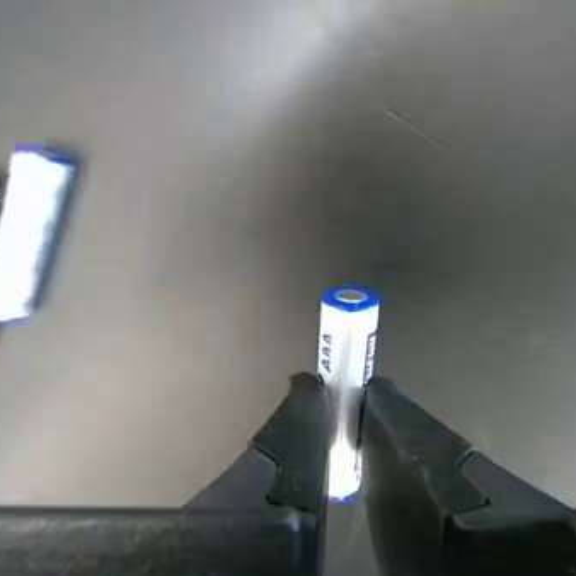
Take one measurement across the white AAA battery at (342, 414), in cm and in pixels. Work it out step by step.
Actual span ≈ 4.4 cm
Opposite edges: (337, 498), (351, 286)
Apparent span = sqrt((351 - 337)^2 + (498 - 286)^2) = 212 px
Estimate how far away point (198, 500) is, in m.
0.06
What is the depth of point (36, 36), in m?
0.13
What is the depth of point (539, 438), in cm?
15.0
